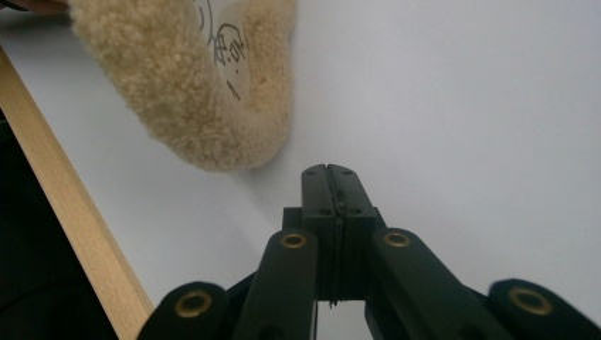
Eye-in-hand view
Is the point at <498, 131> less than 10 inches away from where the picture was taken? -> yes
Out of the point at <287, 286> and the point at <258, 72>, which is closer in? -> the point at <287, 286>
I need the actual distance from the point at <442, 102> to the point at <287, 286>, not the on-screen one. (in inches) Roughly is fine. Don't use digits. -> seven inches
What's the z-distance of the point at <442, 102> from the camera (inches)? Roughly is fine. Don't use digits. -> eight inches
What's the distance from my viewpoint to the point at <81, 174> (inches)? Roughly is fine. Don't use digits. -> seven inches
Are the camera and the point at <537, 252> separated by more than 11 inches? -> no
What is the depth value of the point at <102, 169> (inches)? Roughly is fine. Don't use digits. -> seven inches
